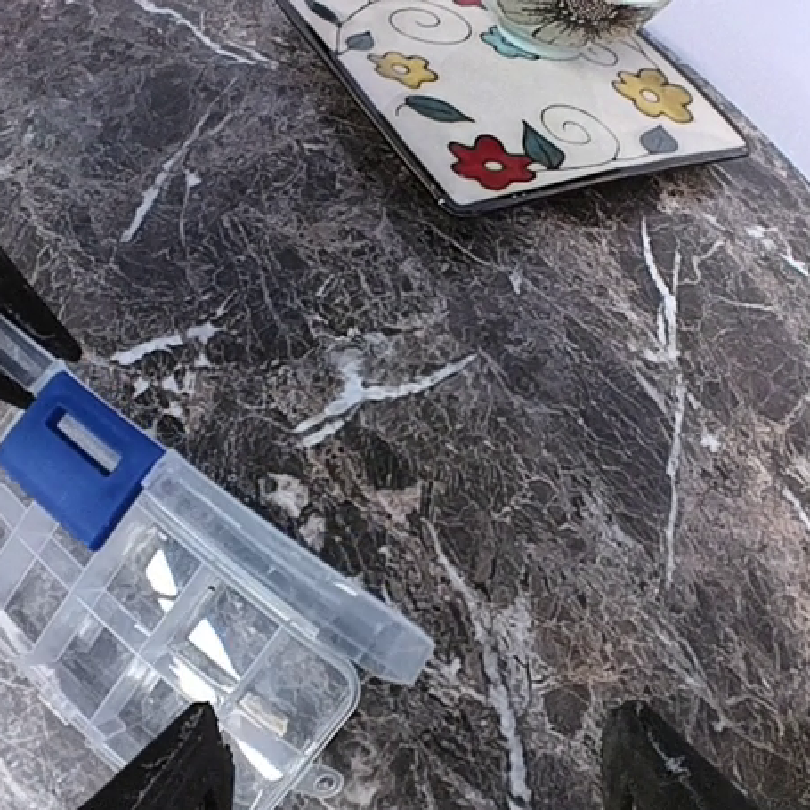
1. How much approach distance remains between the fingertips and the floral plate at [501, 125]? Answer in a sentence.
Ignoring sideways offset, the floral plate is ahead of the fingertips along the gripper's axis by 23.5 cm.
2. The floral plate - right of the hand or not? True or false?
True.
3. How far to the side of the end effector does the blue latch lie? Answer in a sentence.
Lining my fingers up with the blue latch takes a sideways move of 5.3 cm left.
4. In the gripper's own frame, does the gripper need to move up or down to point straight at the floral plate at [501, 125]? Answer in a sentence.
For pointing at the floral plate at [501, 125], the required vertical shift in gripper coordinates is up.
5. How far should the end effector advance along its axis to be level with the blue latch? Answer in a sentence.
Looking down the gripper's axis, the fingertips are behind the blue latch by 1.2 cm.
